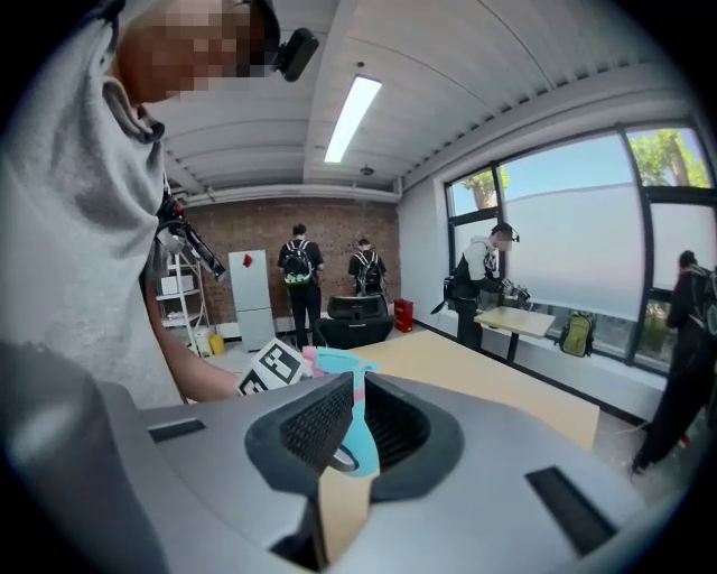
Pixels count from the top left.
1. Tell me the distance from the viewpoint to point (221,357). In m, please. Round it. Just the number.
2.1
2. Please tell me the depth of point (450,320) as seen from the camera. In m, please. Round it. Just the number.
2.5
3. From where this photo was taken, how far away is point (208,296) in m? Round it. Just the number.
2.4
4. What is the direct line distance between point (450,320) and point (221,357) in m? Round it. Just the number.
3.6
5. Give me the depth of point (225,247). In m, please. Round it. Just the number.
2.5
6. Tell me how far into the scene point (462,359) sits, measured from the camera. In m, please. Round it. Just the number.
0.7
7. Work out how far point (279,232) is from the camera's viewpoint. In m, please. Round it. Just the number.
2.7
